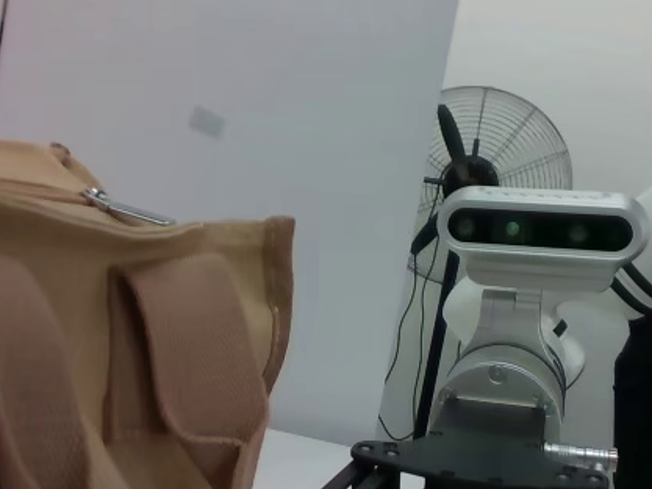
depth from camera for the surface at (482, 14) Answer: ~252 cm
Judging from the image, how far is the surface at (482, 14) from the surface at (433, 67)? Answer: ~174 cm
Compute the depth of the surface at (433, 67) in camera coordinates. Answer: ~87 cm
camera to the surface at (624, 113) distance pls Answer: ~251 cm
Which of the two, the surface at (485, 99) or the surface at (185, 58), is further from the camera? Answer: The surface at (485, 99)
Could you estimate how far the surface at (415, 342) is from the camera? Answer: ~286 cm
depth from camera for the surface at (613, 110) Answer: ~251 cm
